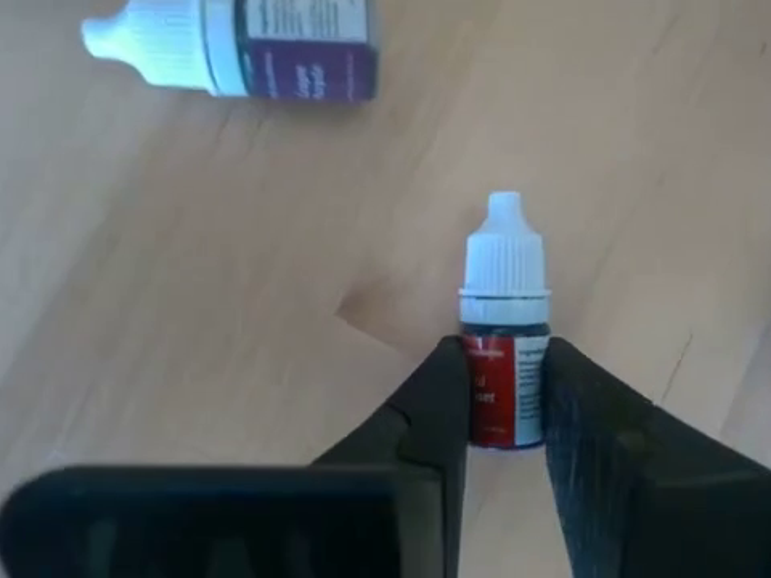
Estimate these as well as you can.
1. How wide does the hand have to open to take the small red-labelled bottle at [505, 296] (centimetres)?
About 1.7 cm across.
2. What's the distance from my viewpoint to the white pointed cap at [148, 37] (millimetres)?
I'd estimate 83 mm.
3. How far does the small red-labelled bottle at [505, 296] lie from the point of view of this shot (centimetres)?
About 9.6 cm from the camera.
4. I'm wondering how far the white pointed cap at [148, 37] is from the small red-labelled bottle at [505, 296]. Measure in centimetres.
Around 7.3 cm.
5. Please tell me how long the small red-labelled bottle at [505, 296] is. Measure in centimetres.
4.9 cm, roughly.
